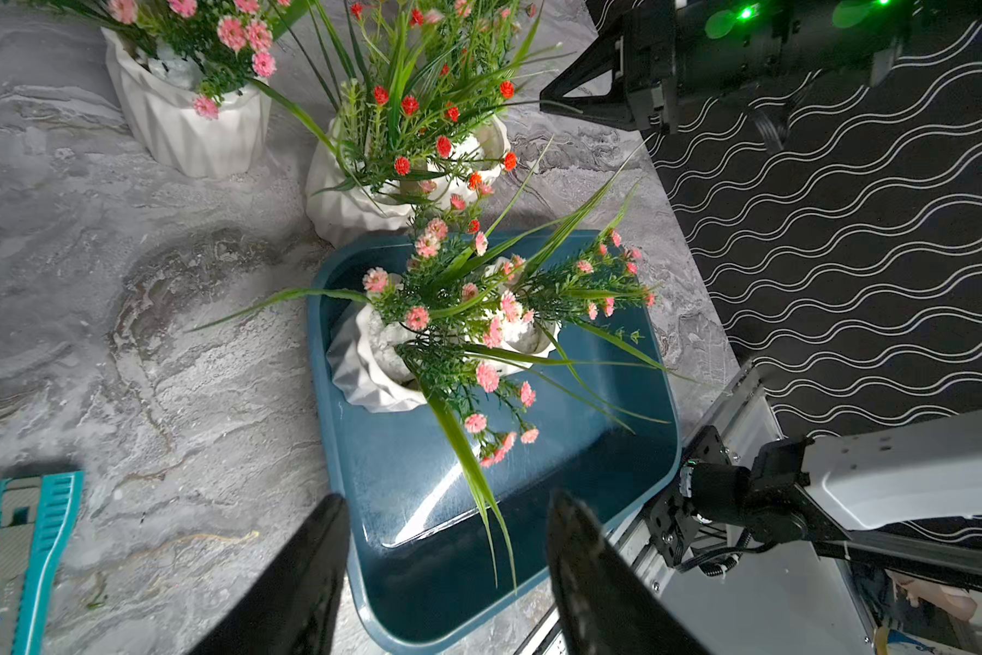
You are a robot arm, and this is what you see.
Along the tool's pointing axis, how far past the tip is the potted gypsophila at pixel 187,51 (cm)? The gripper's remaining advance to be level with the potted gypsophila at pixel 187,51 is 16.3 centimeters.
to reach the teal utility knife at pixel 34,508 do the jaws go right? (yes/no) no
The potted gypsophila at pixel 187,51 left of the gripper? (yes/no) yes
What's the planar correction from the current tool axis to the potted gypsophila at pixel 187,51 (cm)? The in-plane displacement from the gripper axis to the potted gypsophila at pixel 187,51 amounts to 13.6 centimeters left and 11.6 centimeters up.
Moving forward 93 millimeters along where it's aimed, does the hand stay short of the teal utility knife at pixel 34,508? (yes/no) no
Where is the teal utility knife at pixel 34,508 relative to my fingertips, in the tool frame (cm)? The hand-frame displacement from the fingertips to the teal utility knife at pixel 34,508 is 21.6 centimeters left, 8.3 centimeters down and 6.4 centimeters forward.
